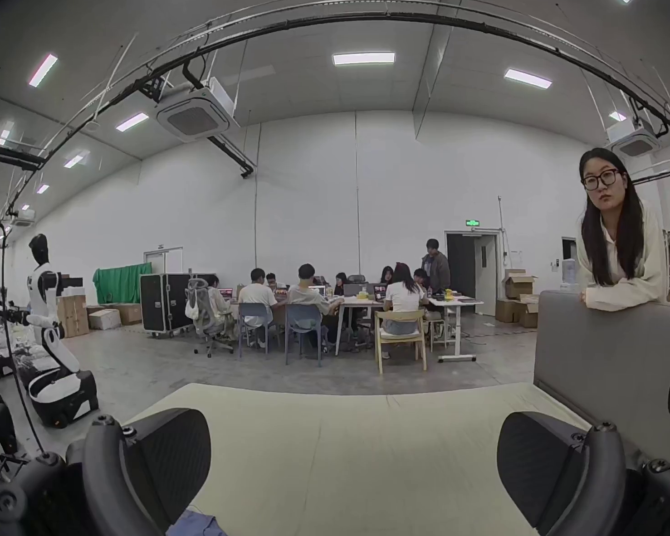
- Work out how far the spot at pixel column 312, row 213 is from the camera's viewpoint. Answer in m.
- 6.137 metres
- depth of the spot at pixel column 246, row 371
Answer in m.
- 2.879 metres
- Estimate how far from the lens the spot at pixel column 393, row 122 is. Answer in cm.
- 598.4 centimetres
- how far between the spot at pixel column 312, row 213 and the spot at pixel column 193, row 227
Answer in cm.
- 345.2 centimetres
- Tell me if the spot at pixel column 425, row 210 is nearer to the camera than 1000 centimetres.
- Yep
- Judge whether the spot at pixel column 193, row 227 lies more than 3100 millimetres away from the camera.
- Yep
